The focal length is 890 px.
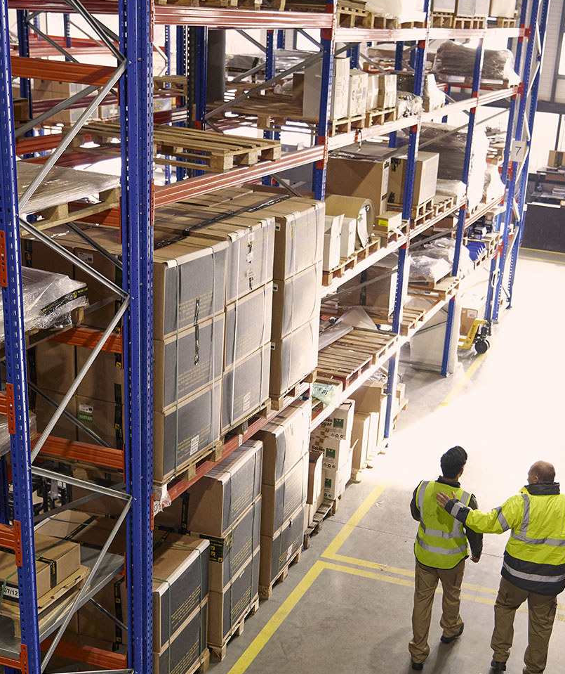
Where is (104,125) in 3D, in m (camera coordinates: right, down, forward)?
(-1.35, -1.60, 6.80)

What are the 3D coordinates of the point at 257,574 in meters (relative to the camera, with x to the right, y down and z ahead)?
(-0.21, 1.98, 7.36)

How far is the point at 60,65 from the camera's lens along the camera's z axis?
4.70 meters

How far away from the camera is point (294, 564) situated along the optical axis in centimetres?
824

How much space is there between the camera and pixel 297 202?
721cm

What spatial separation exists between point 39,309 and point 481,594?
5040mm

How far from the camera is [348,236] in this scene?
28.7 feet

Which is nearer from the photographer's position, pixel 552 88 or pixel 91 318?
pixel 91 318

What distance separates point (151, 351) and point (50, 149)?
1.96 m

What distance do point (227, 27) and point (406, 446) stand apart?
20.0ft

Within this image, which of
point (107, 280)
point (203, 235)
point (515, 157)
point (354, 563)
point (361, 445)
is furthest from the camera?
point (515, 157)

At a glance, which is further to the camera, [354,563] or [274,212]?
[354,563]

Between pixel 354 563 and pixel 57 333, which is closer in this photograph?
pixel 57 333

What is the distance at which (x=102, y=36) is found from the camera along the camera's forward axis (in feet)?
15.3

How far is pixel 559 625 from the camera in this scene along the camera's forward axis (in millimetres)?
7499

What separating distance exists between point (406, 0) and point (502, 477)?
5.24 m

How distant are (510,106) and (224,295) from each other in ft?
36.1

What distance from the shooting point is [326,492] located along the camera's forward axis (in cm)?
916

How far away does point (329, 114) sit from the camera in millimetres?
7925

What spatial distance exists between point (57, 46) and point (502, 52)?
7.64 meters

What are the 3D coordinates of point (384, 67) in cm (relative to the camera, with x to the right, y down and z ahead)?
(149, -391, 1297)

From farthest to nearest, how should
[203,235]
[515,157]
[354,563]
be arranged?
[515,157] > [354,563] > [203,235]

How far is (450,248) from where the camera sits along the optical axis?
42.4 feet
